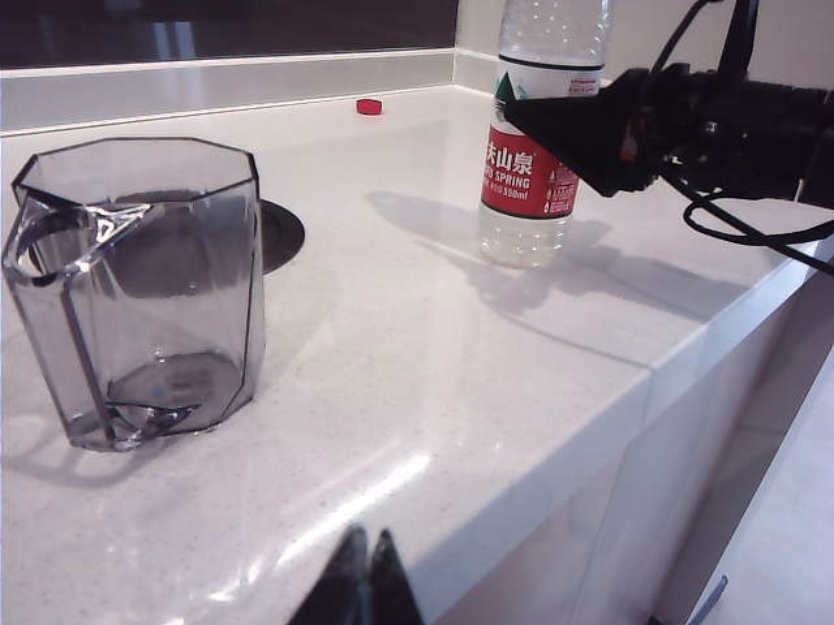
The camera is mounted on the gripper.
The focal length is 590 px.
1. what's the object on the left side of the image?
a clear grey faceted mug
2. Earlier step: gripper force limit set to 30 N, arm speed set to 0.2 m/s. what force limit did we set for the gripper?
30 N
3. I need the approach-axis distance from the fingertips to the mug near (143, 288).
105 millimeters
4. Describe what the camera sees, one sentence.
A black gripper holds a plastic bottle with a red label over a white countertop, with a transparent grey mug and a small red cap also on the counter.
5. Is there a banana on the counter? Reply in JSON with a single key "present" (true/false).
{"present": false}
